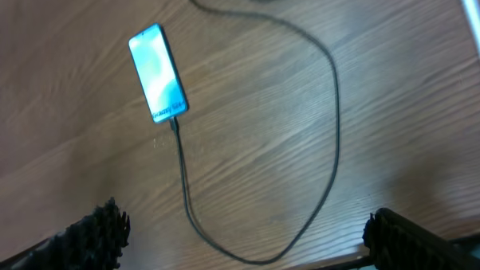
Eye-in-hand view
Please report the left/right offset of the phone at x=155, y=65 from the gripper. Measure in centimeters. It comes to 17.0 centimeters to the left.
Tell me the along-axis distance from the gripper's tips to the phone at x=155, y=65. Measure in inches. Still 14.5 inches.
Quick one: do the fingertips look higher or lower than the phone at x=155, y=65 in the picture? In the picture, the fingertips appear lower than the phone at x=155, y=65.
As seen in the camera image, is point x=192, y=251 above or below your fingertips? Point x=192, y=251 appears below the fingertips in the camera image.
